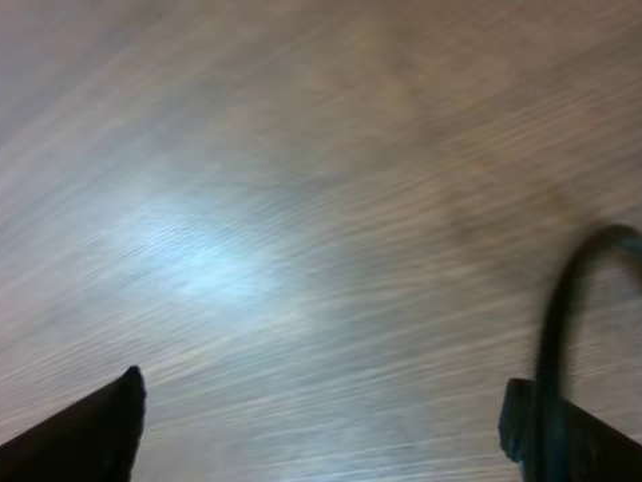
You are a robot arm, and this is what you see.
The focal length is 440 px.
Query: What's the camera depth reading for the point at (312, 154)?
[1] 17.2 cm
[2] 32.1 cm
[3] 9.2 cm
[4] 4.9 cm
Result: 1
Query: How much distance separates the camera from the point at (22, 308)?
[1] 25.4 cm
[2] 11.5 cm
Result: 1
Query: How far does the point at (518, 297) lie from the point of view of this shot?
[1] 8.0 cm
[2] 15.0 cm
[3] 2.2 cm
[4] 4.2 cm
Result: 2
